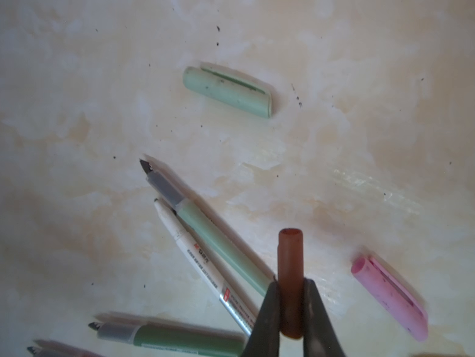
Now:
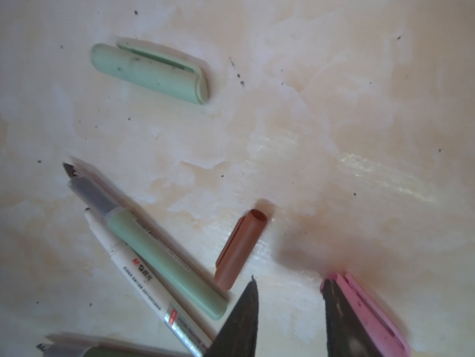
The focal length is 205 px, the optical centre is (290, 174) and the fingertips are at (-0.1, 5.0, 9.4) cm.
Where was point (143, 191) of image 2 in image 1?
[207, 186]
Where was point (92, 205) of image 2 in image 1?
[163, 196]
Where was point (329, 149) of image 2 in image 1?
[366, 158]
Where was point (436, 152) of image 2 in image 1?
[448, 164]
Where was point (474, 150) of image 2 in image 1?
out of view
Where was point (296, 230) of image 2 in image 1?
[336, 222]
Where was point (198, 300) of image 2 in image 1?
[252, 280]
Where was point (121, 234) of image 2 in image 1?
[189, 221]
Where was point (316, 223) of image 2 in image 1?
[353, 216]
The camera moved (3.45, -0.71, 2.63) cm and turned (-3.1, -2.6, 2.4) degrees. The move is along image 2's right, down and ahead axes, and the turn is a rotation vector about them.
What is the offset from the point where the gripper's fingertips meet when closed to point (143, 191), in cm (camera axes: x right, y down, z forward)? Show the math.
Same point in image 1: (207, 186)
Lens distortion: small
Without the rotation = (207, 186) rotated by (3.1, 2.6, -2.4) degrees = (218, 178)
Disparity in x = 218 − 143 = 75 px
Pixels from centre = 218 − 290 = -72 px
Depth = (focal length × move right − pixels from centre × move ahead) ÷ disparity = (205 × 3.45 − (-72) × 2.63) ÷ 75 = (707.25 − (-189.36)) ÷ 75 = 896.61 ÷ 75 = 12.0 cm
Right of the camera = (x − centre x) × depth ÷ focal length = (143 − 290) × 12.0 ÷ 205 = -8.6 cm
Down from the camera = (y − centre y) × depth ÷ focal length = (191 − 174) × 12.0 ÷ 205 = 1.0 cm
From the fingertips = (right, down, depth) − fingertips = (-8.6, 1.0, 12.0) − (-0.1, 5.0, 9.4) = (-8.5, -4.0, 2.6) cm
Would closing now pinch that exact spot? no
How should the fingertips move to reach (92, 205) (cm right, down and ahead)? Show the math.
Same point in image 1: (163, 196)
Lens distortion: small
Without the rotation = (163, 196) rotated by (3.1, 2.6, -2.4) degrees = (177, 189)
Disparity in x = 177 − 92 = 85 px
Pixels from centre = 177 − 290 = -113 px
Depth = (focal length × move right − pixels from centre × move ahead) ÷ disparity = (205 × 3.45 − (-113) × 2.63) ÷ 85 = (707.25 − (-297.19)) ÷ 85 = 1004.44 ÷ 85 = 11.8 cm
Right of the camera = (x − centre x) × depth ÷ focal length = (92 − 290) × 11.8 ÷ 205 = -11.4 cm
Down from the camera = (y − centre y) × depth ÷ focal length = (205 − 174) × 11.8 ÷ 205 = 1.8 cm
From the fingertips = (right, down, depth) − fingertips = (-11.4, 1.8, 11.8) − (-0.1, 5.0, 9.4) = (-11.3, -3.2, 2.4) cm
Would closing now pinch that exact spot? no
